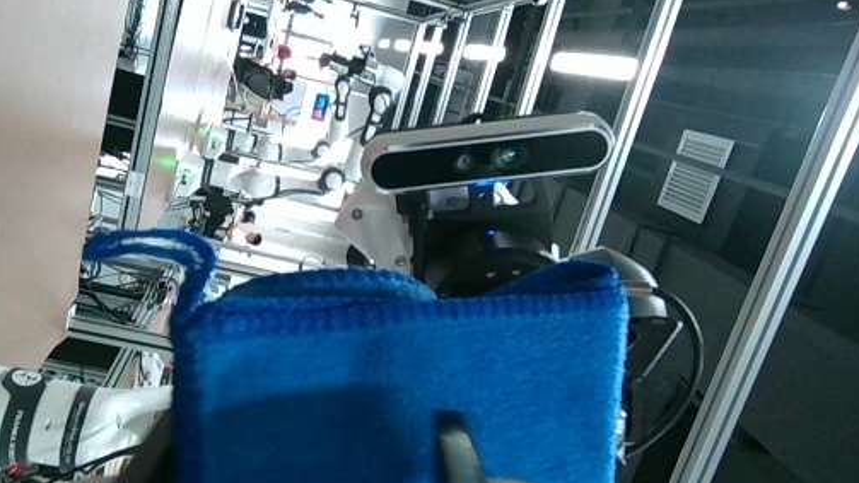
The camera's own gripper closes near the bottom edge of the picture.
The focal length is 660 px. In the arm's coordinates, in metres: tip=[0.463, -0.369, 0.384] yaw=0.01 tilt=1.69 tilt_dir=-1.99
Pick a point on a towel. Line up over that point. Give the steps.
Towel: at (383, 434)
Where the gripper would land: left of the image
Error right in the image ≈ 0.024 m
Error up in the image ≈ 0.008 m
Image right, in the arm's axes = (cos(yaw), sin(yaw)) = (cos(0.01), sin(0.01)) = (1.000, 0.010)
Image up, in the arm's axes = (-sin(yaw), cos(yaw)) = (-0.010, 1.000)
Move = error right · image right + error up · image up = 0.024 · (1.000, 0.010) + 0.008 · (-0.010, 1.000) = (0.024, 0.008) m
New position = tip + move = (0.463, -0.369) + (0.024, 0.008) = (0.487, -0.361) m
Distance to move = √(0.024² + 0.008²) = 0.025 m
Lined up before the move (within 0.02 m)? 0.025 ≥ 0.02, so no
